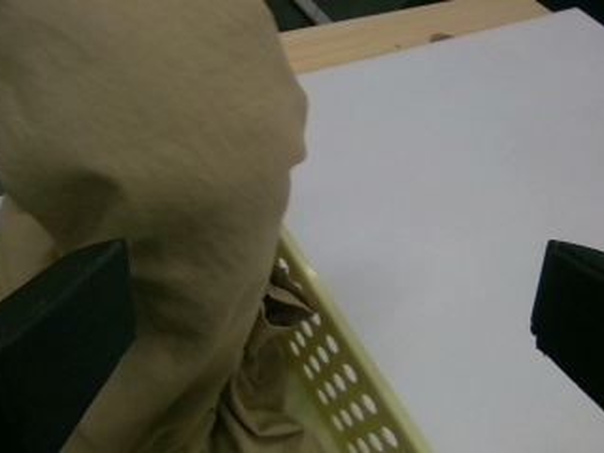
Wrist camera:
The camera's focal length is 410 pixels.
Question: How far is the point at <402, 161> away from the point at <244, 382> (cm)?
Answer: Approximately 24.5 centimeters.

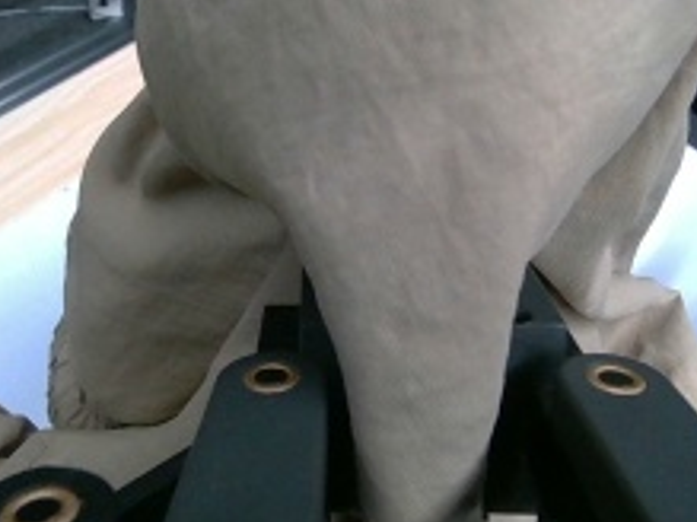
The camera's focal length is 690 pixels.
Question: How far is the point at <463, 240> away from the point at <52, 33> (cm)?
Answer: Approximately 156.3 centimeters.

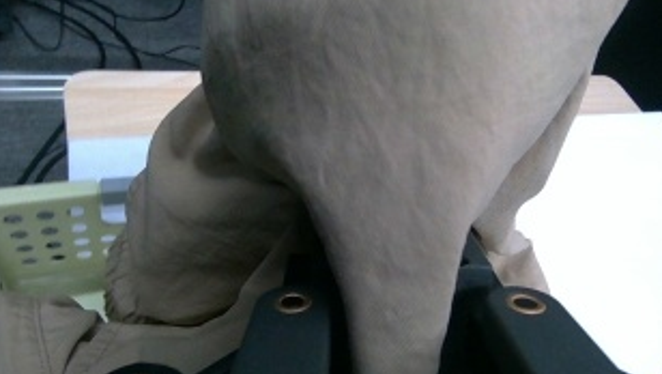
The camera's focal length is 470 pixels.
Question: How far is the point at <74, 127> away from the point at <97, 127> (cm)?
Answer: Approximately 1.8 centimeters.

